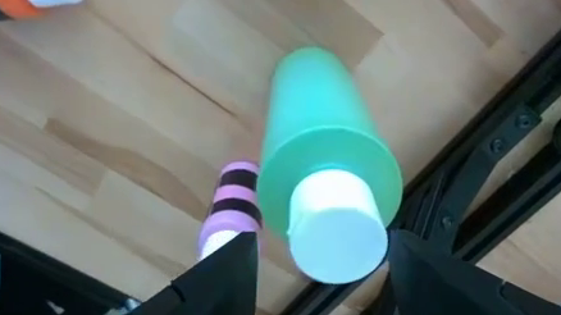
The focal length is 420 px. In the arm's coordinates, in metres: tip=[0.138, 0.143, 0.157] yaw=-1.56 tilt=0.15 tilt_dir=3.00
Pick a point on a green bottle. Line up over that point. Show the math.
Green bottle: at (327, 173)
Where the gripper would land: (332, 238)
Gap right in the picture ≈ -0.001 m
Gap up in the picture ≈ 0.011 m
Picture right, in the arm's axes = (cos(yaw), sin(yaw)) = (cos(-1.56), sin(-1.56)) = (0.011, -1.000)
Picture up, in the arm's axes = (-sin(yaw), cos(yaw)) = (1.000, 0.011)
Move = gap right · picture right + gap up · picture up = -0.001 · (0.011, -1.000) + 0.011 · (1.000, 0.011) = (0.011, 0.001) m
Target = tip + move = (0.138, 0.143) + (0.011, 0.001) = (0.149, 0.144) m
Distance to move = √(0.011² + 0.001²) = 0.011 m
Lined up to begin with (within 0.02 m)? 0.011 < 0.02, so yes
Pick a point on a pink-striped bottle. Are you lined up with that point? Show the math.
Pink-striped bottle: at (228, 204)
Where the gripper would land: (332, 238)
Gap right in the picture ≈ -0.049 m
Gap up in the picture ≈ -0.054 m (as if seen from straight overhead; perspective puts the point's pixel above the landing spot)
Picture right, in the arm's axes = (cos(yaw), sin(yaw)) = (cos(-1.56), sin(-1.56)) = (0.011, -1.000)
Picture up, in the arm's axes = (-sin(yaw), cos(yaw)) = (1.000, 0.011)
Move = gap right · picture right + gap up · picture up = -0.049 · (0.011, -1.000) + (-0.054) · (1.000, 0.011) = (-0.055, 0.048) m
Target = tip + move = (0.138, 0.143) + (-0.055, 0.048) = (0.083, 0.191) m
Distance to move = √((-0.055)² + 0.048²) = 0.073 m
Lined up (within 0.02 m)? 0.073 ≥ 0.02, so no
